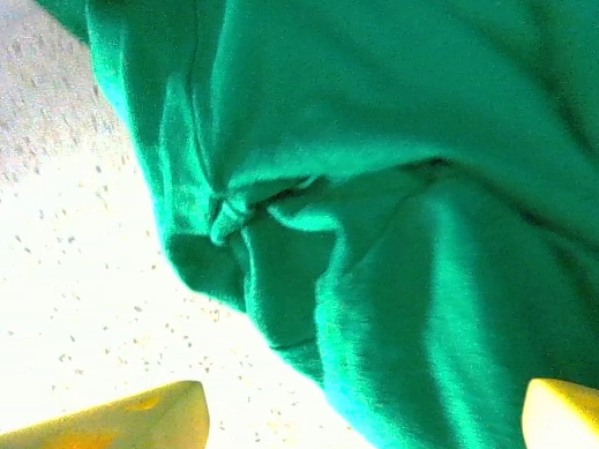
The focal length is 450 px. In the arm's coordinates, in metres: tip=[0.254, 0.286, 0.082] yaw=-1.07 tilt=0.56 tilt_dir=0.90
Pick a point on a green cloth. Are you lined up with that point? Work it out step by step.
Green cloth: pixel (442, 164)
Where the gripper would land: (385, 375)
Error right in the picture ≈ 0.014 m
Error up in the picture ≈ 0.055 m
Picture right, in the arm's axes = (cos(yaw), sin(yaw)) = (cos(-1.07), sin(-1.07)) = (0.480, -0.877)
Picture up, in the arm's axes = (-sin(yaw), cos(yaw)) = (0.877, 0.480)
Move = error right * picture right + error up * picture up = 0.014 * (0.480, -0.877) + 0.055 * (0.877, 0.480) = (0.055, 0.014) m
New position = tip + move = (0.254, 0.286) + (0.055, 0.014) = (0.309, 0.300) m
Length of the move = sqrt(0.055^2 + 0.014^2) = 0.057 m
Lined up (within 0.02 m)? 0.057 >= 0.02, so no
